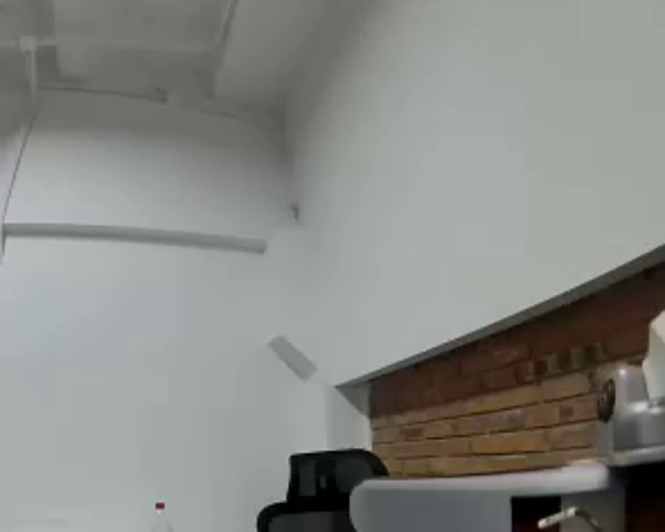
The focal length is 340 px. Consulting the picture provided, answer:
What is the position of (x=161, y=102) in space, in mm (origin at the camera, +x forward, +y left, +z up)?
(1979, 979, 1095)

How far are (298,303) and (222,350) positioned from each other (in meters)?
0.41

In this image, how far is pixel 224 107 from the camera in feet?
7.12

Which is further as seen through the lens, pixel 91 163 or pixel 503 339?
pixel 91 163

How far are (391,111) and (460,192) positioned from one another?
502 mm

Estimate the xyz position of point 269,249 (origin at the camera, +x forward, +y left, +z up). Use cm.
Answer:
(176.5, 31.3, 9.2)

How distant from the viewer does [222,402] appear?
4.247ft

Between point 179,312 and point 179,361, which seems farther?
point 179,312

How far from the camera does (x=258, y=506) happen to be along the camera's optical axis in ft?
3.75

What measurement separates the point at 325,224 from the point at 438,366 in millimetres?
837

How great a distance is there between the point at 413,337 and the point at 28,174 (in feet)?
6.28

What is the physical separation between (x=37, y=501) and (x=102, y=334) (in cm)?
75.3

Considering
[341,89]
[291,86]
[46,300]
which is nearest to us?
[46,300]

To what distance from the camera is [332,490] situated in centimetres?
96.7

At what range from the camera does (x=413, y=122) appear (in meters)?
1.30

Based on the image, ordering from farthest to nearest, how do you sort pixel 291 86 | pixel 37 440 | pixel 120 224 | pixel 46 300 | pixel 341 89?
1. pixel 291 86
2. pixel 341 89
3. pixel 120 224
4. pixel 46 300
5. pixel 37 440

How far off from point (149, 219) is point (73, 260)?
16.49 inches

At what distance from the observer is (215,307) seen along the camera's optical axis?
4.950 feet

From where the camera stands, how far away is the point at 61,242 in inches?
50.75

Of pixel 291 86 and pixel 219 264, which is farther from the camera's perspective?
pixel 291 86

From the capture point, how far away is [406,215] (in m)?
1.29

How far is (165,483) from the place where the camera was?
39.58 inches

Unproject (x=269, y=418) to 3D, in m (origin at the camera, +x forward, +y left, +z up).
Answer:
(1.365, 0.246, -0.652)
